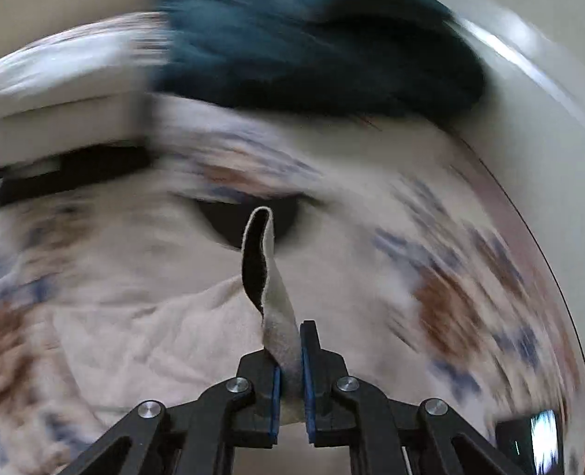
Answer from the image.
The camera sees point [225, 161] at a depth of 40.4cm.
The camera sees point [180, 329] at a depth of 26.2cm.
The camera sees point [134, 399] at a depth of 20.7cm.
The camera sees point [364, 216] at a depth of 40.9cm.
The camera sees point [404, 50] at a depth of 46.8cm.
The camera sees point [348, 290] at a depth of 33.3cm.
